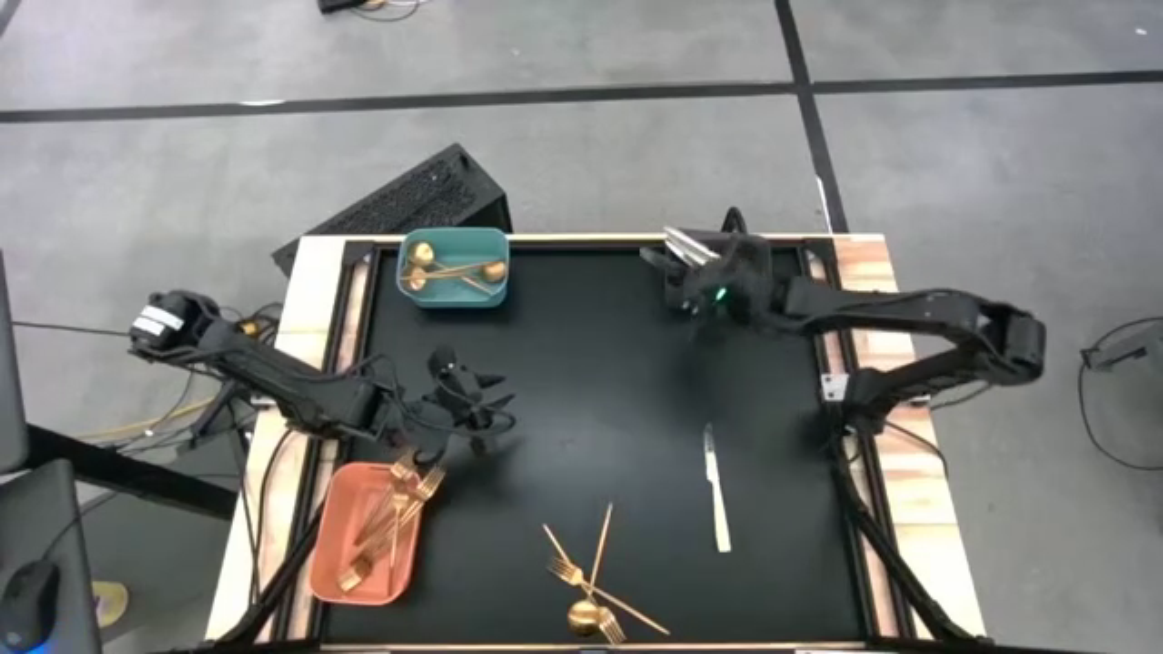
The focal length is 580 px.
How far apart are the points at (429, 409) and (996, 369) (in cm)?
69.2
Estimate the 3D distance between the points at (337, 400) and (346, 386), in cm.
2.2
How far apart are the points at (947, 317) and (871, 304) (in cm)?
8.3
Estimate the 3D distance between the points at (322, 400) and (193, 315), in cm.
19.0
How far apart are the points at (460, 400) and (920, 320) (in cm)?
59.5
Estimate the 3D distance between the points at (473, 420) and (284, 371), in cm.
26.7
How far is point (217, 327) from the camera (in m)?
0.69
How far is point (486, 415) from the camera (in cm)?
87.0
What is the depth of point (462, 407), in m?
0.82
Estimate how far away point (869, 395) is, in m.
0.88
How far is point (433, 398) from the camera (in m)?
0.84
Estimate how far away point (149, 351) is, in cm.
68.9
